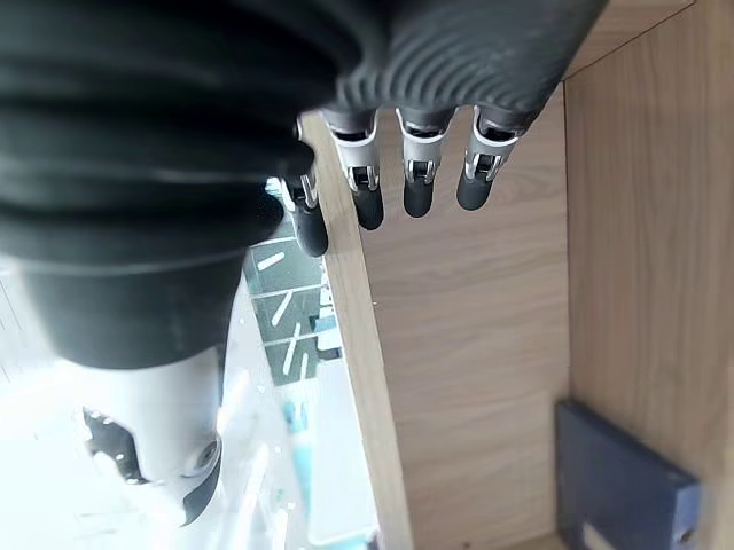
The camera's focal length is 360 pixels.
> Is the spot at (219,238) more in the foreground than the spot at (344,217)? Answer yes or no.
Yes
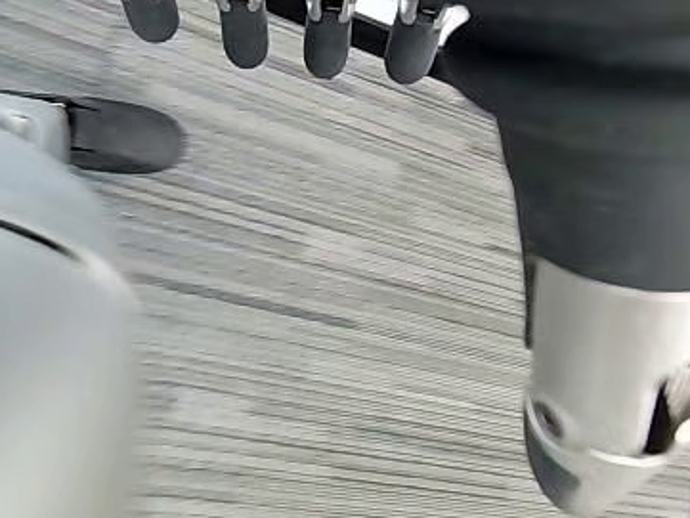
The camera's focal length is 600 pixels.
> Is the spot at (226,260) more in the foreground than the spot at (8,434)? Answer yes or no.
No
